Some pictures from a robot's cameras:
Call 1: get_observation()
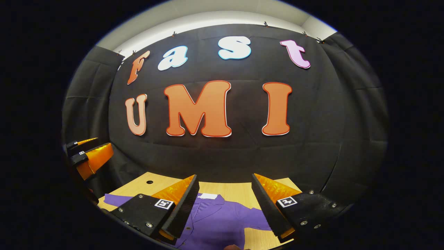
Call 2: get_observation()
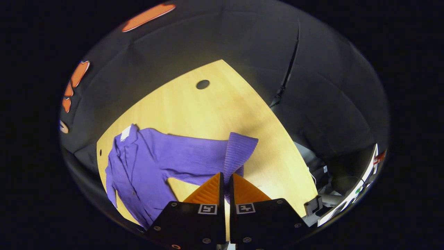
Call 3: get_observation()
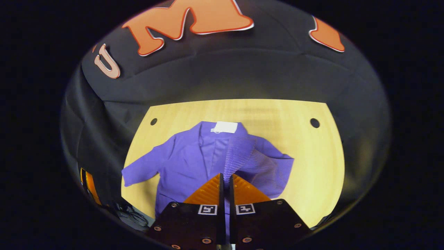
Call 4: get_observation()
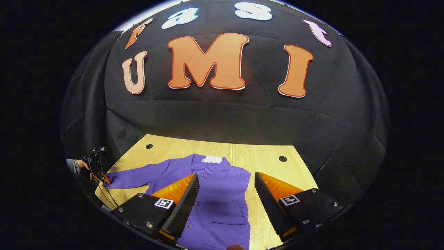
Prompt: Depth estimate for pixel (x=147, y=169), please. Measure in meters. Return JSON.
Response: {"value_m": 0.41}

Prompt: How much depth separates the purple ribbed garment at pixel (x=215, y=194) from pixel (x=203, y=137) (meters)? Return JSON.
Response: {"value_m": 0.33}

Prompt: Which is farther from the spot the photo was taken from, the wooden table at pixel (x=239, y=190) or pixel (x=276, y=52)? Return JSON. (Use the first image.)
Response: {"value": "wooden table at pixel (x=239, y=190)"}

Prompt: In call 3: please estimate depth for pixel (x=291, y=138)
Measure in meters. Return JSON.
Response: {"value_m": 0.36}

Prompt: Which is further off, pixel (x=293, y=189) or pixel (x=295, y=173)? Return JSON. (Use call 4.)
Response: {"value": "pixel (x=295, y=173)"}

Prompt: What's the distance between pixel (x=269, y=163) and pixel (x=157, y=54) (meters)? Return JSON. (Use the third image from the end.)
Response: {"value_m": 0.51}

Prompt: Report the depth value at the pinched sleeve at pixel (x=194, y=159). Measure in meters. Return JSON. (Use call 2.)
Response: {"value_m": 0.26}

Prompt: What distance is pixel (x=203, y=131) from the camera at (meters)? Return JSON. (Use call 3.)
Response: {"value_m": 0.44}

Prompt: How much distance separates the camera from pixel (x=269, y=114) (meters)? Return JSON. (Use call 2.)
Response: {"value_m": 0.28}

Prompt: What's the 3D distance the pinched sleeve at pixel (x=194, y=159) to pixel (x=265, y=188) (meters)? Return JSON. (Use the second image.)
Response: {"value_m": 0.19}

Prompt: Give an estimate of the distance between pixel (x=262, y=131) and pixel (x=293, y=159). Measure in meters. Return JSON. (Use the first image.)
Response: {"value_m": 0.31}

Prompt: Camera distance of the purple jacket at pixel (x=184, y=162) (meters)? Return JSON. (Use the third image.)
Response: {"value_m": 0.37}

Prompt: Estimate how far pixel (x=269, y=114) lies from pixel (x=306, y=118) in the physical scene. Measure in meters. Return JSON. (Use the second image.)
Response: {"value_m": 0.63}

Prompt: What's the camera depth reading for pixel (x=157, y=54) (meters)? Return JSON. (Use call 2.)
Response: {"value_m": 0.25}

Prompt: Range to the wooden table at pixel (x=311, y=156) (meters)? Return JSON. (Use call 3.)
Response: {"value_m": 0.30}

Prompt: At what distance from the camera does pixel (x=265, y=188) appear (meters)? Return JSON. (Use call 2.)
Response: {"value_m": 0.21}

